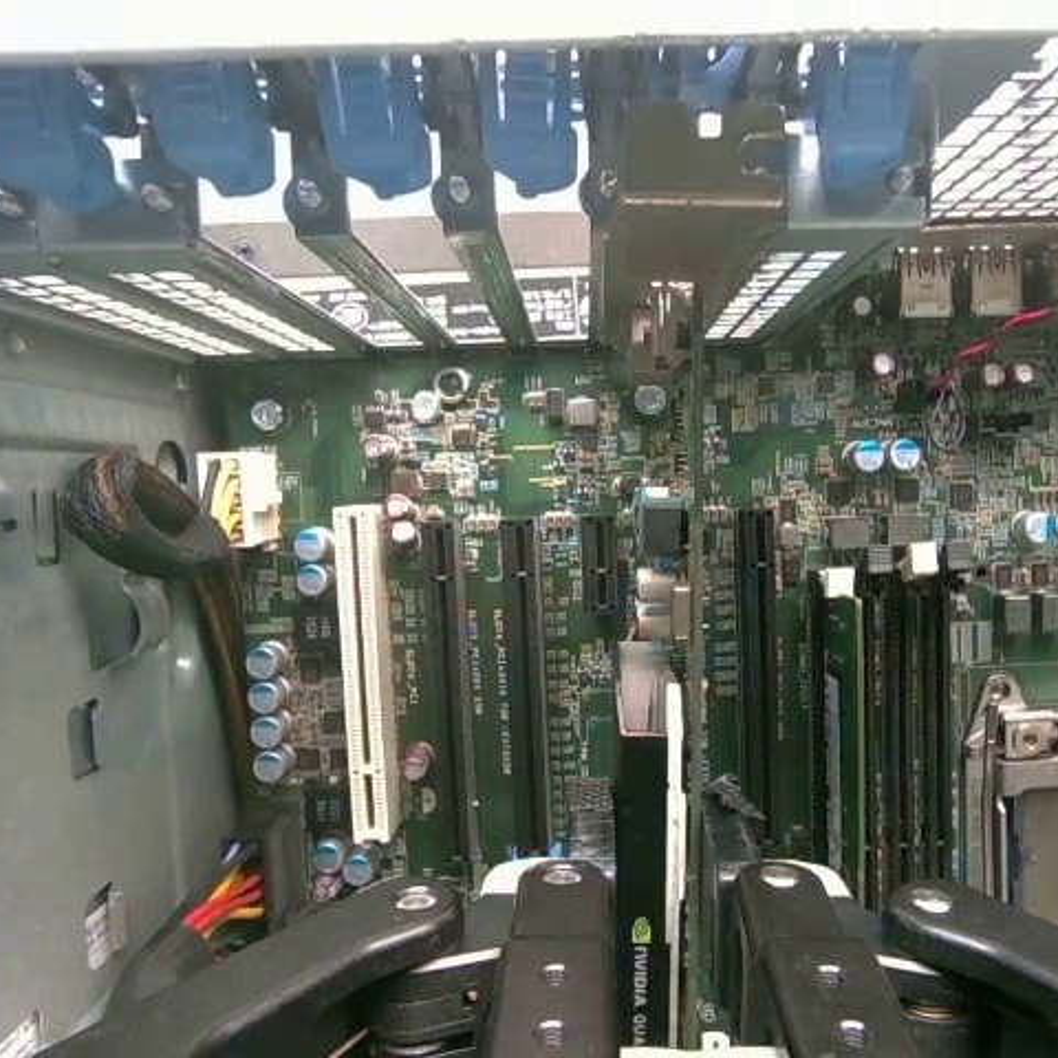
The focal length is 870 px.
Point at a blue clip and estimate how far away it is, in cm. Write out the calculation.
Pixel: (375, 111)
Edge pixels: (324, 136), (421, 115)
Span in pixels = sqrt((421 - 324)^2 + (136 - 115)^2) = 99 px
Actual span ≈ 1.2 cm
Depth = focal length * actual span / span in pixels = 870 * 1.2 / 99 = 10.5 cm
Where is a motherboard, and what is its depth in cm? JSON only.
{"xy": [973, 441], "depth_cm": 23.2}
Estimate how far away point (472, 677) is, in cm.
23.2
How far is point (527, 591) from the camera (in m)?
0.229
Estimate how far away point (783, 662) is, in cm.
23.4
